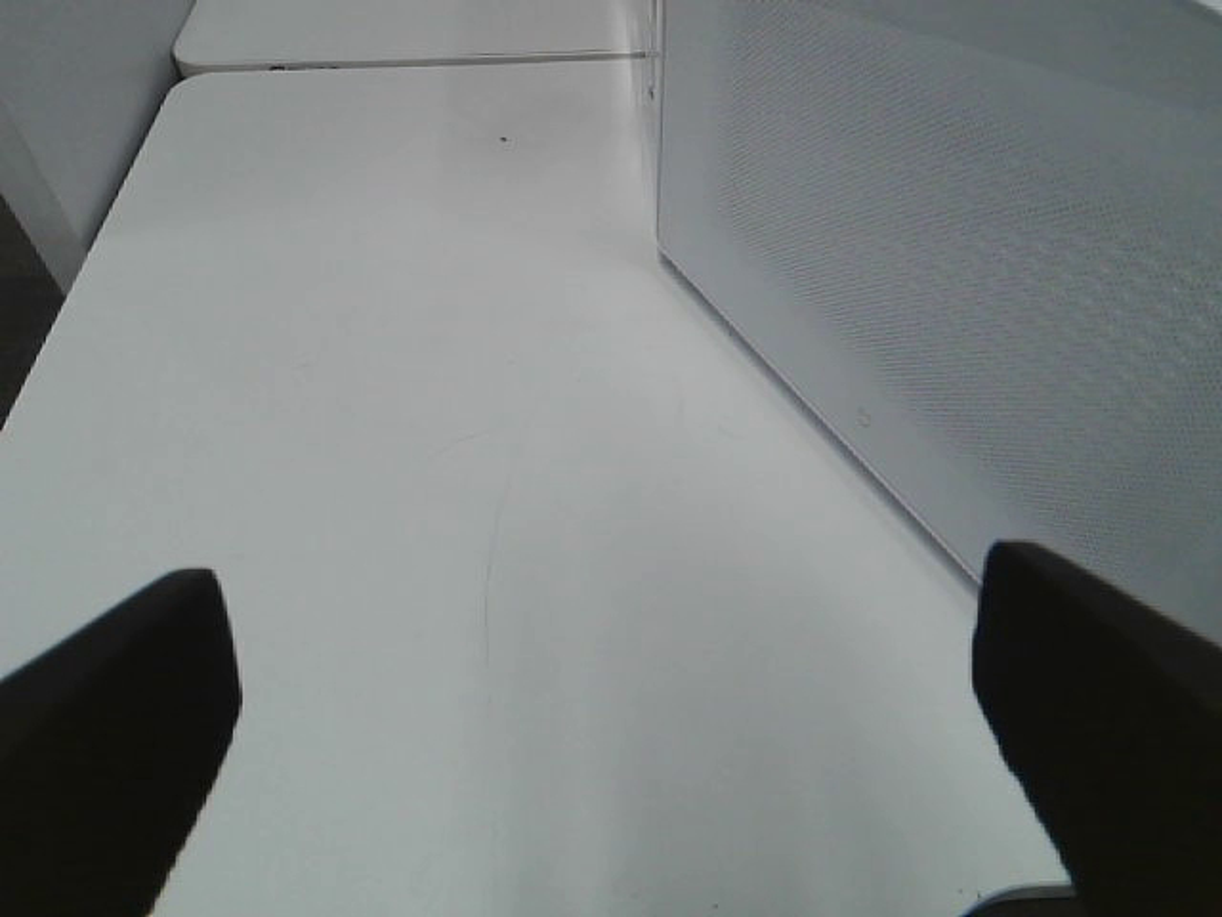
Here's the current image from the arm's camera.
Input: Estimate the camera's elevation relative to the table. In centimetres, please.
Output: Approximately 35.7 centimetres
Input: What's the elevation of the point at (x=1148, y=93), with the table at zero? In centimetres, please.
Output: Approximately 22.1 centimetres
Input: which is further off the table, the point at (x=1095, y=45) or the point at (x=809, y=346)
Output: The point at (x=1095, y=45)
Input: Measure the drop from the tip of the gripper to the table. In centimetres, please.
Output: Approximately 24.5 centimetres
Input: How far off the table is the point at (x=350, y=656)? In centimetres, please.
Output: Approximately 0.0 centimetres
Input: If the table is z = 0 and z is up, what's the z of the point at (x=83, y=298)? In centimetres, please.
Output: Approximately 0.0 centimetres
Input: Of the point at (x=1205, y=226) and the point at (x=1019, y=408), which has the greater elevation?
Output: The point at (x=1205, y=226)
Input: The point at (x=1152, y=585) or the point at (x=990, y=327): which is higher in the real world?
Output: The point at (x=990, y=327)
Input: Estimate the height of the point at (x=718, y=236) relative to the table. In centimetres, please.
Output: Approximately 5.6 centimetres
